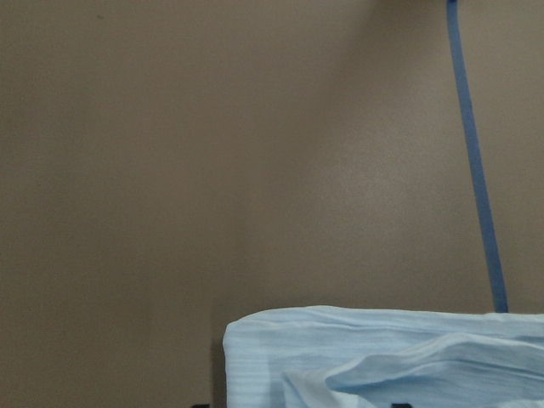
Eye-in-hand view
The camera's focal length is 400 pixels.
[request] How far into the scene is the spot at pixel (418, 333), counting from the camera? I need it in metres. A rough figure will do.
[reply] 0.24 metres
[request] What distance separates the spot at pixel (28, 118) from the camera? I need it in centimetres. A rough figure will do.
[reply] 25 centimetres
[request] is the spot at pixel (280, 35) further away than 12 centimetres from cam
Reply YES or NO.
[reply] YES
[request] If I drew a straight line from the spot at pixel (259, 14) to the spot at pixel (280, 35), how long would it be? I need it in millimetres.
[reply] 25 millimetres
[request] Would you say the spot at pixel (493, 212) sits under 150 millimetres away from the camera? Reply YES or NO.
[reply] NO
